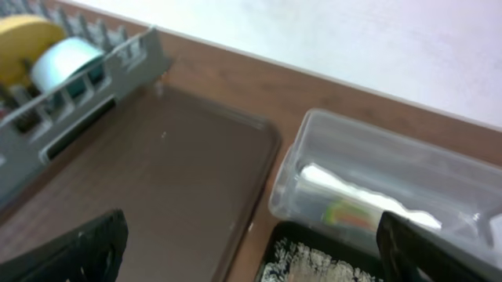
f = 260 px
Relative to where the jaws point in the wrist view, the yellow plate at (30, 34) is 2.3 inches up.
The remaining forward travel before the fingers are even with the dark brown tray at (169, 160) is 11.2 inches.
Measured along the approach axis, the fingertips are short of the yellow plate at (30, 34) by 11.9 inches.
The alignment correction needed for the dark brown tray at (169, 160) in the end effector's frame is 5.1 inches to the left and 5.1 inches down.
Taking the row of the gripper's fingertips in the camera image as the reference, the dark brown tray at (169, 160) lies above it.
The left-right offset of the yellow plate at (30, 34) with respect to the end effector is 11.9 inches to the left.
